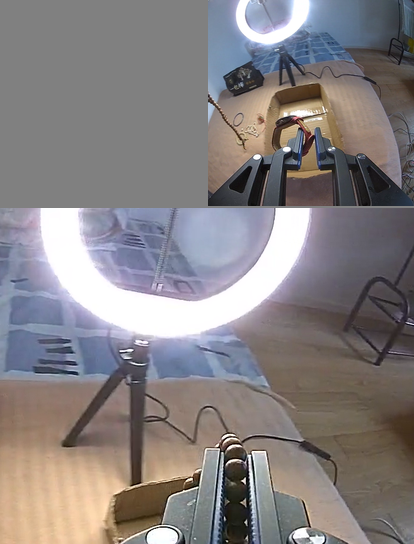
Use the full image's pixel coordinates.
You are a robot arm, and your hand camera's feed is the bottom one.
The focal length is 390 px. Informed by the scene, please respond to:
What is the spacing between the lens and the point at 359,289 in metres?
2.18

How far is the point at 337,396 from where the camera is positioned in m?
1.49

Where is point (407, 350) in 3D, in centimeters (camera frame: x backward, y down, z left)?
(-215.6, -15.2, -123.2)

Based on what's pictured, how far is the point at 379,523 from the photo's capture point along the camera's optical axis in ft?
3.28

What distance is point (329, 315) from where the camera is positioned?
216.7cm

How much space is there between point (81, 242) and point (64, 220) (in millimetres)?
29

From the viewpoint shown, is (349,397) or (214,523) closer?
(214,523)

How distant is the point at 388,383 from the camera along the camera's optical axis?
1729 millimetres

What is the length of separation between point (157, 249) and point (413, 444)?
48.61 inches

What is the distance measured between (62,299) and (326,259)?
5.100ft

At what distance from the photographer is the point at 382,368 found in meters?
1.83

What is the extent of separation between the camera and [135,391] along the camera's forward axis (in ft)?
1.52

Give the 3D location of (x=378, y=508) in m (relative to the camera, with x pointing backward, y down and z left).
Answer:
(-1.050, 0.409, -0.515)

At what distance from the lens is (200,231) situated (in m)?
1.68

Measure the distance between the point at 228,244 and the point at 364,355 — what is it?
88.7cm

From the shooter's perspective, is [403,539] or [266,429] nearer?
[266,429]

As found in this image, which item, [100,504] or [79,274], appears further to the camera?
[100,504]

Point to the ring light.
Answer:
(176, 209)
